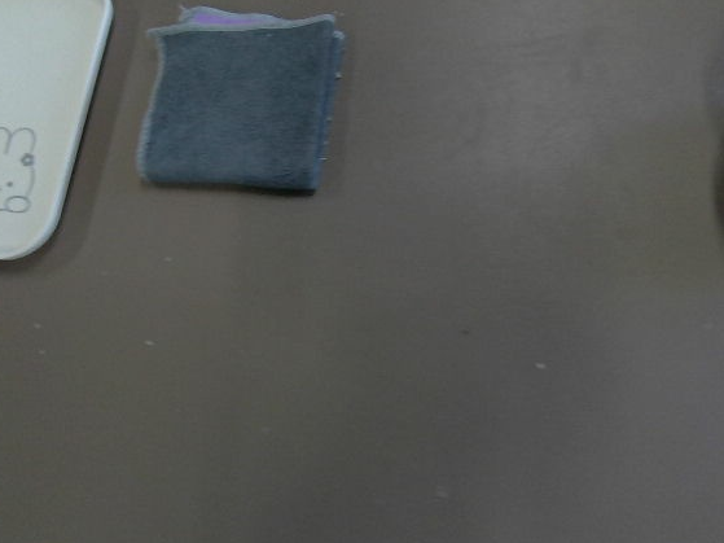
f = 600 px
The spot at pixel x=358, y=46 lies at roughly 0.42 m from the camera.
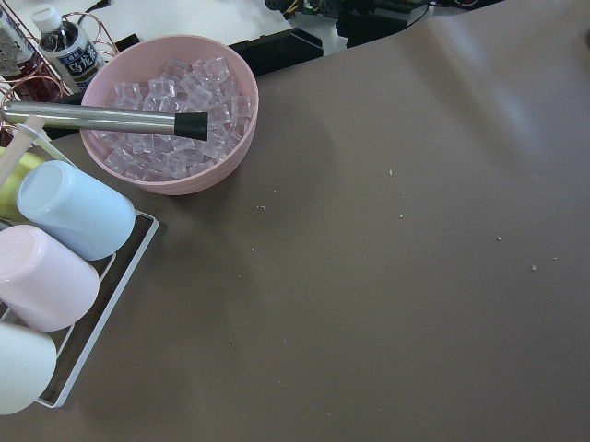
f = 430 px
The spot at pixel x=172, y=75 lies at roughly 0.53 m from the camera.
